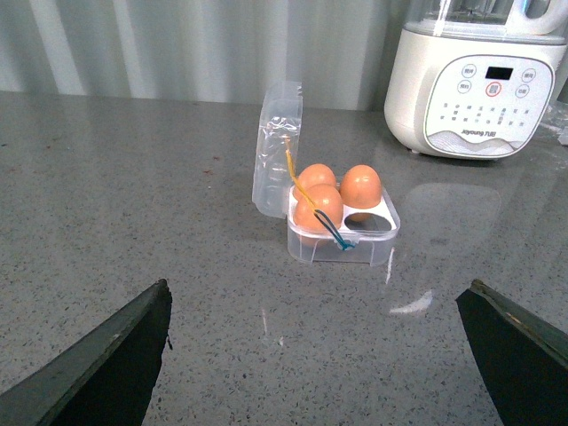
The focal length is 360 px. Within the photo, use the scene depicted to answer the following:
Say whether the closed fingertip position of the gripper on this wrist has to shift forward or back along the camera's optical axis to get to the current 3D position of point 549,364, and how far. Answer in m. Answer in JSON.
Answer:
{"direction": "back", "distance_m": 0.030}

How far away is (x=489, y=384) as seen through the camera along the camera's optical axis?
0.089 meters

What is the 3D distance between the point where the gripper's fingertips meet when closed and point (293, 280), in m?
0.196

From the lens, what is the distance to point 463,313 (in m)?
0.100

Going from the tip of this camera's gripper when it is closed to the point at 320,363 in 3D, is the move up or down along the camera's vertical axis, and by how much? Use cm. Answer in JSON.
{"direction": "down", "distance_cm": 7.3}

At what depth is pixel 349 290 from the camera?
0.289m

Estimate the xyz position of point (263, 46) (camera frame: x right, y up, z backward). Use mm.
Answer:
(-39, 337, -692)

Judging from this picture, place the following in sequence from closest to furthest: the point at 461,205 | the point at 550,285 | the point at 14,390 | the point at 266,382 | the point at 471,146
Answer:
the point at 14,390
the point at 266,382
the point at 550,285
the point at 461,205
the point at 471,146

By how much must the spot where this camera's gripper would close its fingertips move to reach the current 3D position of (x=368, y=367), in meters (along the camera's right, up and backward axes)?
(0.047, -0.076, -0.128)

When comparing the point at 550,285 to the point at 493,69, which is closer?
the point at 550,285

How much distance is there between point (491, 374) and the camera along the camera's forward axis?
0.088 meters

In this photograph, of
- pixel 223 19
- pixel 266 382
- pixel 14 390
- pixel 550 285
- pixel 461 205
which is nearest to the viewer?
pixel 14 390

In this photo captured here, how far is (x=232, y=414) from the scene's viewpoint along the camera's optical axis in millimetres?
200

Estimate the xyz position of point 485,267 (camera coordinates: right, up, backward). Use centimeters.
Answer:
(18.6, -4.5, -32.3)

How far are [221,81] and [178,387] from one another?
64.9 cm

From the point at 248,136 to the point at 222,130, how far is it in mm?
51

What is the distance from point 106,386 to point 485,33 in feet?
1.808

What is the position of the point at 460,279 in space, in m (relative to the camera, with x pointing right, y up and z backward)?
(0.155, -0.053, -0.308)

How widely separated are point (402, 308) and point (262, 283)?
0.369ft

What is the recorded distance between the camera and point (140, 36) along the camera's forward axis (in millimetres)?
690

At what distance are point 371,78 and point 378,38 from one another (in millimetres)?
73

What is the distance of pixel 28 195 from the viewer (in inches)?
15.51

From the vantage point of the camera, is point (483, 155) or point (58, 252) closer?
point (58, 252)

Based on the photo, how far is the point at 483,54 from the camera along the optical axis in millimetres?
430

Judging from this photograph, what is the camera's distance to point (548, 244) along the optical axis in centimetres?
36.0

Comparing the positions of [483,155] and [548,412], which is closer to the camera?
[548,412]

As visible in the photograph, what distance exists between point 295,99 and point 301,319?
165mm
